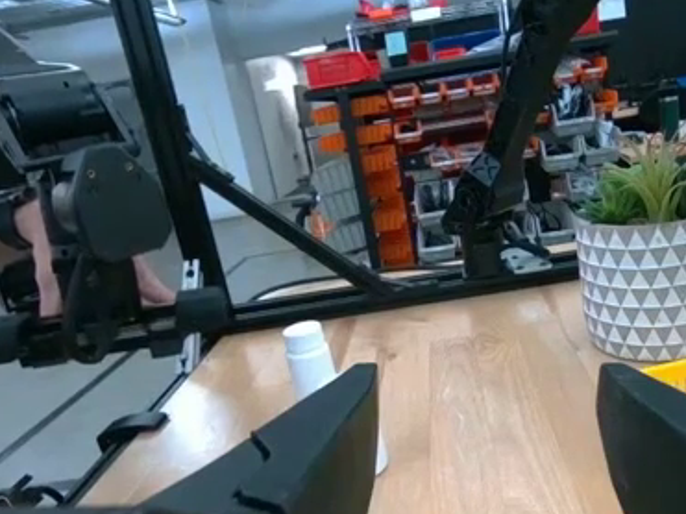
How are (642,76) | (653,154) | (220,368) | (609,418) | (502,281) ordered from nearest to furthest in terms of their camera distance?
1. (609,418)
2. (653,154)
3. (220,368)
4. (502,281)
5. (642,76)

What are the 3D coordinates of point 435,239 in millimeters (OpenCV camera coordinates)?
(398, -74, 2510)

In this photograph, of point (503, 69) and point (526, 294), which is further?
point (526, 294)

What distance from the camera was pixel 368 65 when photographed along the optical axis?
2.401 meters

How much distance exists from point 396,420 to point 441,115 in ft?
6.644

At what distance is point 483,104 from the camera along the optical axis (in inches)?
88.97

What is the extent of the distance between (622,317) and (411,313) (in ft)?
1.009

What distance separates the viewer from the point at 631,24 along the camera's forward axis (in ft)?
12.633

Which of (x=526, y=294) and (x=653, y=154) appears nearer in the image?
(x=653, y=154)

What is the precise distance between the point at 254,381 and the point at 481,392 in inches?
10.03

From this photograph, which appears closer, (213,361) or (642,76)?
(213,361)

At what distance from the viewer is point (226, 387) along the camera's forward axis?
652mm

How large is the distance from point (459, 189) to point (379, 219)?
1.926 metres

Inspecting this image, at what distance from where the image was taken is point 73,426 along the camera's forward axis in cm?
267.0

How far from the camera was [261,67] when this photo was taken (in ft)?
16.859

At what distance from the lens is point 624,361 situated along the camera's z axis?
1.654 feet

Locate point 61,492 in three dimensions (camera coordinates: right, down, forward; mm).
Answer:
(-223, 190, 506)

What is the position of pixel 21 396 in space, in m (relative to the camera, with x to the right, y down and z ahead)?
(-1.565, 0.694, 3.157)

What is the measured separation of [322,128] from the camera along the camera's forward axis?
276.7 centimetres

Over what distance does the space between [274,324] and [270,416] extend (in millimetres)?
257

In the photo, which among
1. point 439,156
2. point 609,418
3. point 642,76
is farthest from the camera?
point 642,76

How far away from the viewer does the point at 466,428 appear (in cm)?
46.0

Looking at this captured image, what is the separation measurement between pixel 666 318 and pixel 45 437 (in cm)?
271.3
